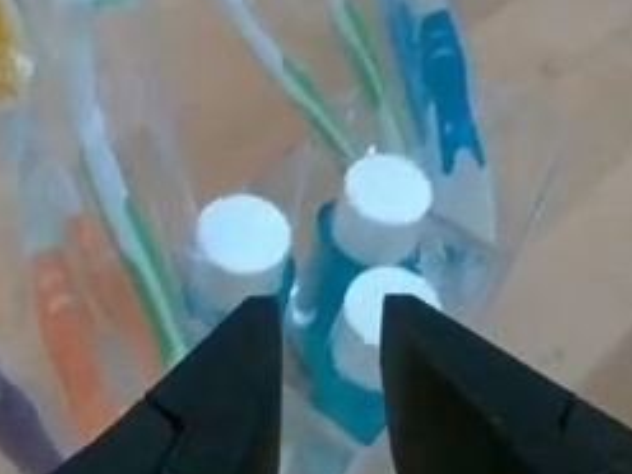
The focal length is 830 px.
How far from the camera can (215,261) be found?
0.618 ft

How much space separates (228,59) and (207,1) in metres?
0.039

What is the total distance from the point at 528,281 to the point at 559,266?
0.015 meters

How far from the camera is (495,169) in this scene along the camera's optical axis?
343 mm

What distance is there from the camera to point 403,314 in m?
0.101

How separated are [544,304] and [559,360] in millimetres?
22

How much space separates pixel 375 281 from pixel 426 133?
5.6 centimetres

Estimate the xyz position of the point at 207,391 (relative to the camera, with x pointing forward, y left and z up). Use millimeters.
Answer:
(77, 10, -14)

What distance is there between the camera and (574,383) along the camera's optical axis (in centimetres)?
29.2

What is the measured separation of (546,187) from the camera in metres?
0.341

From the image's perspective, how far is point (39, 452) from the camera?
169 millimetres

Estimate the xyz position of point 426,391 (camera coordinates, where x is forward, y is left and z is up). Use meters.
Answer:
(0.087, -0.011, -0.016)

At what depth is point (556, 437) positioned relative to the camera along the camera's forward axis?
0.231ft

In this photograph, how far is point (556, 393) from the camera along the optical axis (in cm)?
8.0

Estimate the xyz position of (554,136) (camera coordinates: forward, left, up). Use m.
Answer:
(0.358, -0.100, 0.043)

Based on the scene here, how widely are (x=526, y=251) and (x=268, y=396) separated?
0.841 feet

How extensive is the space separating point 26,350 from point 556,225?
203 millimetres

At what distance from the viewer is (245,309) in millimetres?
101
